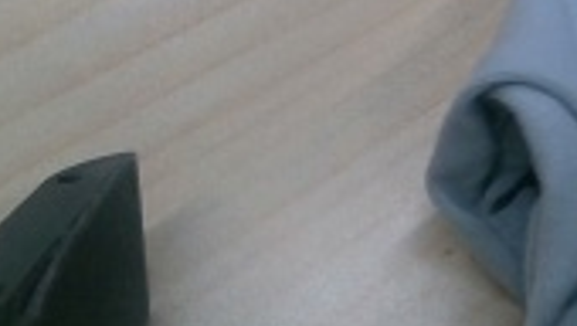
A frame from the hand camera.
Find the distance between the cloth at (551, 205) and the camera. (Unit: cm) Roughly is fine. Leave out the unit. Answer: 9
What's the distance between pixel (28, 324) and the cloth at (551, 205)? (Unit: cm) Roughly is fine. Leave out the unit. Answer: 6
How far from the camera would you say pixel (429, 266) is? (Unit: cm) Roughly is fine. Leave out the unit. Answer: 11
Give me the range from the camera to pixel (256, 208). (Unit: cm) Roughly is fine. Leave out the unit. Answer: 11
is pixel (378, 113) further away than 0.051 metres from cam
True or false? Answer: True
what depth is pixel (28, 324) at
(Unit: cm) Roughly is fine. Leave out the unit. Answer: 6
